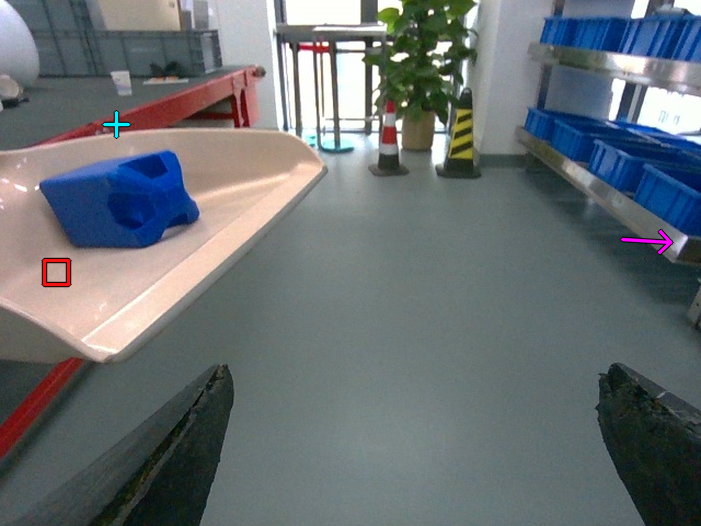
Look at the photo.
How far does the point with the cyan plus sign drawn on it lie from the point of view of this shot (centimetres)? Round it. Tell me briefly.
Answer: Somewhere near 148 cm.
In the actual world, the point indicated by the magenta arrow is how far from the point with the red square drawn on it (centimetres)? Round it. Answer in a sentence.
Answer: The distance is about 209 cm.
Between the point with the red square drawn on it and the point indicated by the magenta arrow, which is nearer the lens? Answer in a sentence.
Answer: Going with the point with the red square drawn on it.
